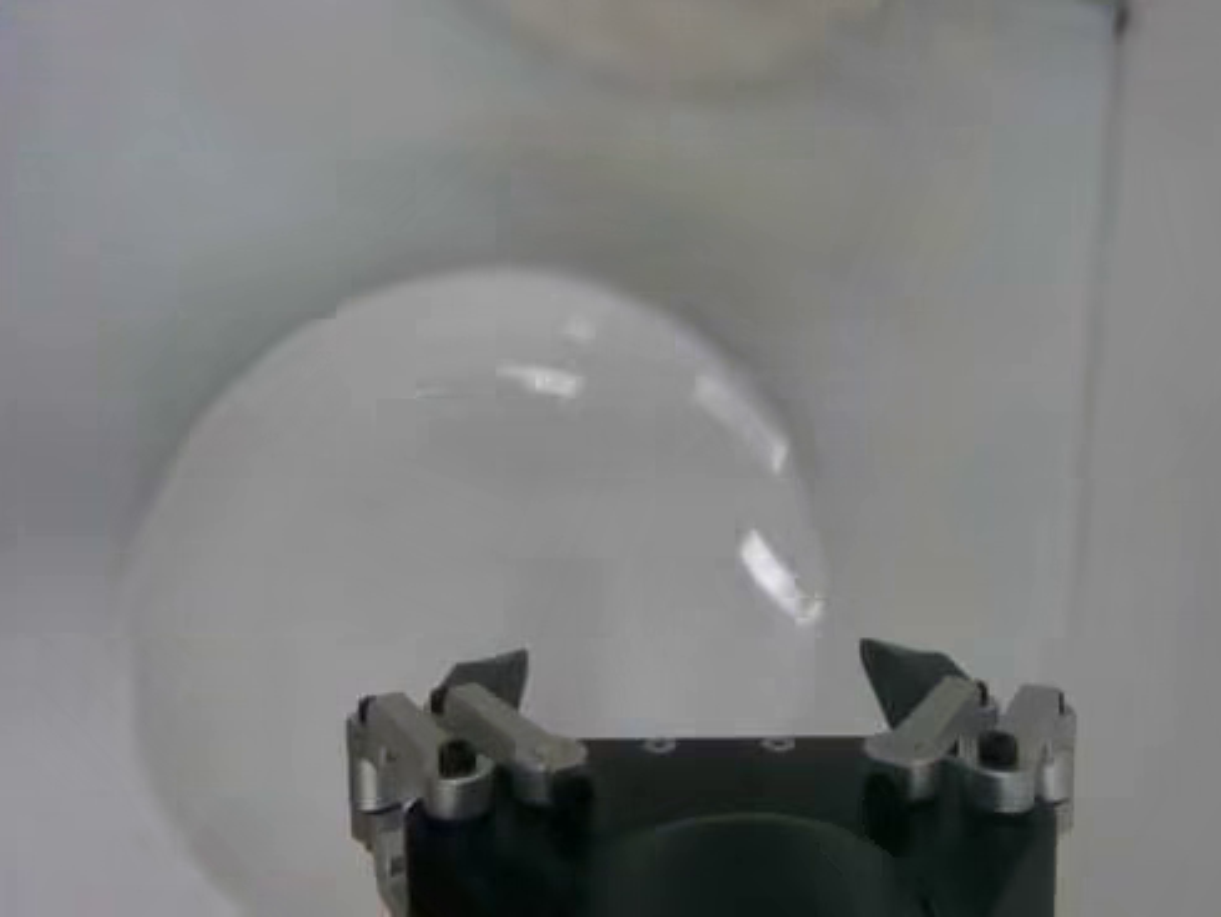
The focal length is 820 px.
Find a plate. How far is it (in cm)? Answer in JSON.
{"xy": [482, 574], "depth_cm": 38.0}
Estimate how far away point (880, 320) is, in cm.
46.3
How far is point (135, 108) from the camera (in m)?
0.328
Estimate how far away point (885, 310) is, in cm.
46.5
